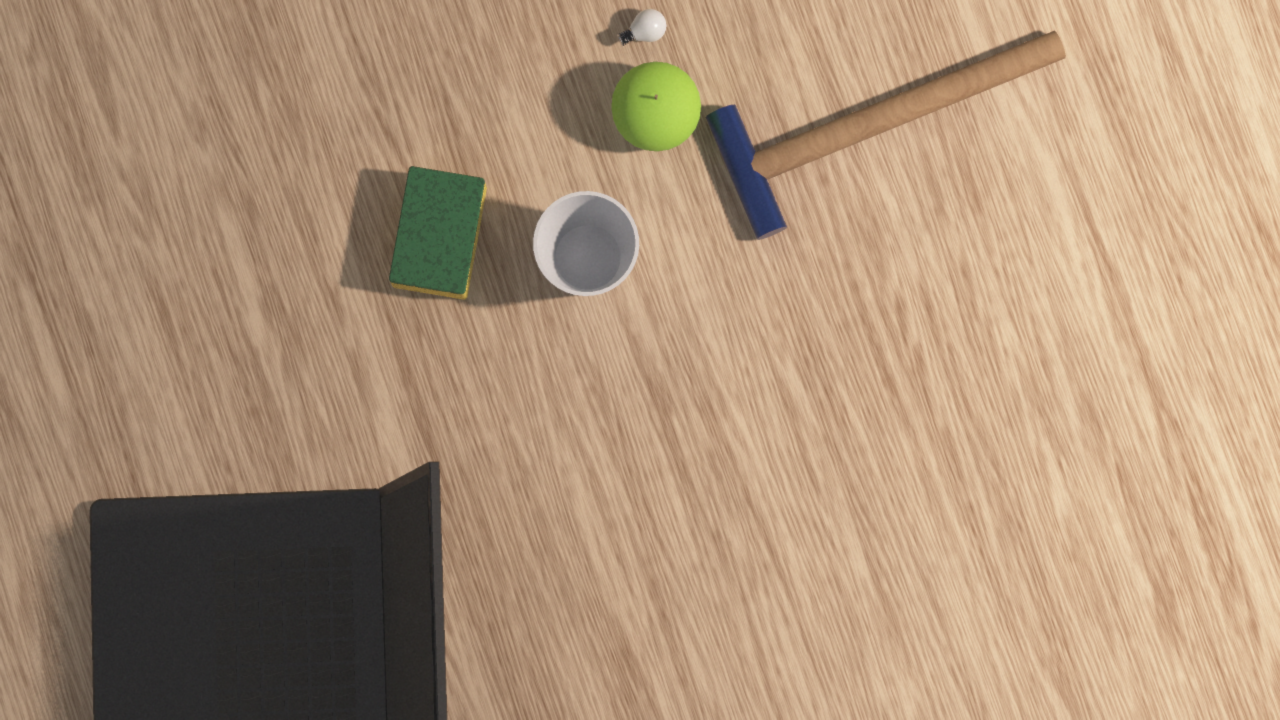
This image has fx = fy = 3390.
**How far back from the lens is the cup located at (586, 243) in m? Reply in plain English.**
Somewhere near 2.78 meters.

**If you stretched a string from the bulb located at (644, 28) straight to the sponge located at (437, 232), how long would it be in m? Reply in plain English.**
I get 0.24 meters.

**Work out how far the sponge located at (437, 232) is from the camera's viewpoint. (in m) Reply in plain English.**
The camera is 2.75 meters from the sponge located at (437, 232).

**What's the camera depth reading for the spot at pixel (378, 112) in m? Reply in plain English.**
2.80 meters, roughly.

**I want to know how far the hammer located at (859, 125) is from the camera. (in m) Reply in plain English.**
That's 2.77 meters.

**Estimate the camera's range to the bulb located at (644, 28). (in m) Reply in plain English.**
2.78 meters from the camera.

